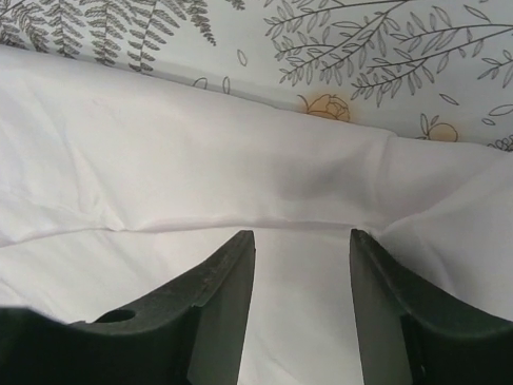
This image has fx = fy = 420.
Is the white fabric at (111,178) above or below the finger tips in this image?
Above.
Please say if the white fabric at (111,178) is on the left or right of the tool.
Left.
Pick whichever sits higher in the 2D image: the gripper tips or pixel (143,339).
The gripper tips.
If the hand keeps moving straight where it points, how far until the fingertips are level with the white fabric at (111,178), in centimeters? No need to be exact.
Around 5 centimeters.
